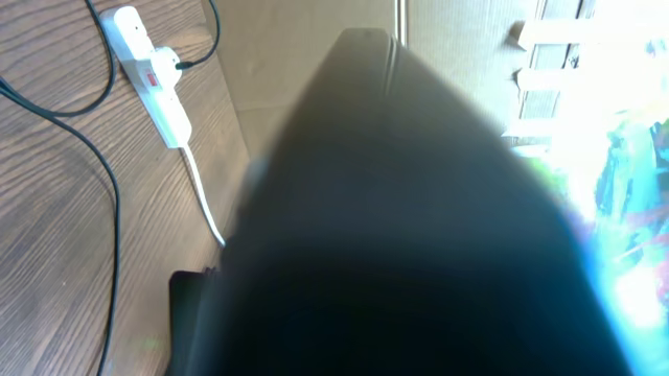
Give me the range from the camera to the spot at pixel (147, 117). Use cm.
50.3

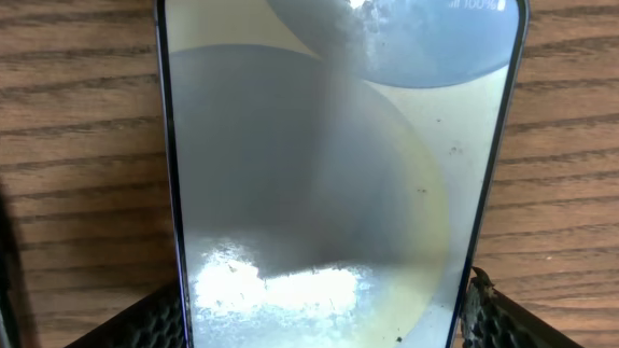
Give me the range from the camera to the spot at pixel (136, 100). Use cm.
7.8

